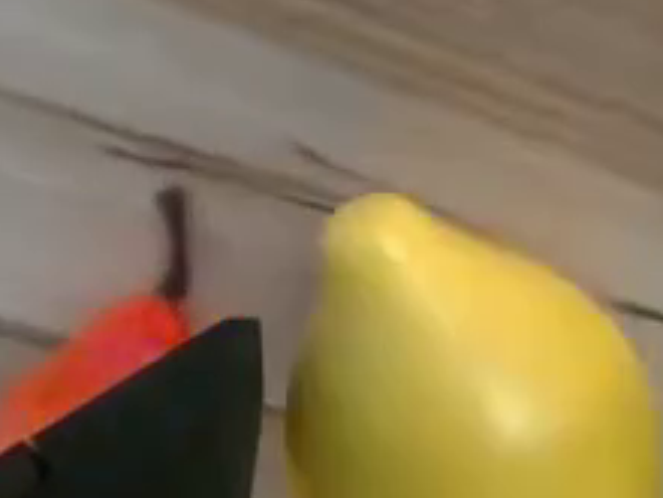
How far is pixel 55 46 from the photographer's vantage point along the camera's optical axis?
0.381ft

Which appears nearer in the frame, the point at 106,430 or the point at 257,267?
the point at 106,430

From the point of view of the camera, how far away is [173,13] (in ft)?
0.366

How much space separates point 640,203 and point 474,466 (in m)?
0.039

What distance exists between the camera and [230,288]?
0.134m

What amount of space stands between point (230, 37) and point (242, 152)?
0.015 meters

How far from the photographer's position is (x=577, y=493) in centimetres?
10.8

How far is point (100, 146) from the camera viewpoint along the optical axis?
0.406ft

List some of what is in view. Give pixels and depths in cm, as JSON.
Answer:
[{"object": "lemon", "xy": [477, 436], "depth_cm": 10.5}]

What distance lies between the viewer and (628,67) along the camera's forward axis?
10.7 cm

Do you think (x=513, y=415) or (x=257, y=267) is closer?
(x=513, y=415)

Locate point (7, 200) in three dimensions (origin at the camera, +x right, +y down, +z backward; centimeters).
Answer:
(-4.1, -0.6, -13.1)

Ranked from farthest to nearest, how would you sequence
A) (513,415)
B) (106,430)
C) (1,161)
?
(1,161), (513,415), (106,430)

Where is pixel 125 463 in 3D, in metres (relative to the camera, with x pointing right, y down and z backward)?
(-0.015, 0.015, -0.073)

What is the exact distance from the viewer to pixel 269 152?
0.397 ft

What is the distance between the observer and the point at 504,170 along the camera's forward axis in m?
0.118
